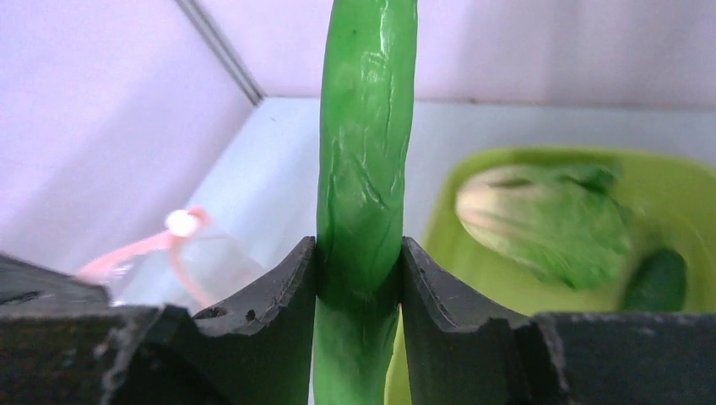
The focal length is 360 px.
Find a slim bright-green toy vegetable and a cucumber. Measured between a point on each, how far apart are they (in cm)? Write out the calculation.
Slim bright-green toy vegetable: pixel (369, 63), depth ≈ 10.9 cm
Cucumber: pixel (654, 294), depth ≈ 33.4 cm
Gap in the image plane ≈ 29.9 cm
Depth gap = 33.4 − 10.9 = 22.5 cm
Straight-line distance = √(gap in the image plane² + depth gap²) = √(29.9² + 22.5²) = 37.4 cm
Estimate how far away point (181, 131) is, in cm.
74.7
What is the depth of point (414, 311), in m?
0.103
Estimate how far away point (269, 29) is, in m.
0.683
